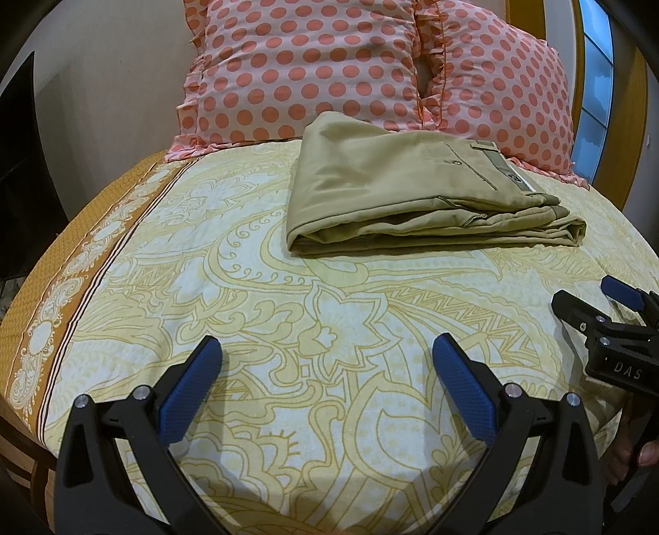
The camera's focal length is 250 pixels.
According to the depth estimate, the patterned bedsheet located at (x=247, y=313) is 0.13 m from the camera.
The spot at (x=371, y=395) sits 0.10 m from the camera.
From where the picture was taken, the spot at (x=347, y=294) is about 0.14 m away.
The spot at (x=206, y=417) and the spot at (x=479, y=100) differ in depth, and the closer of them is the spot at (x=206, y=417).
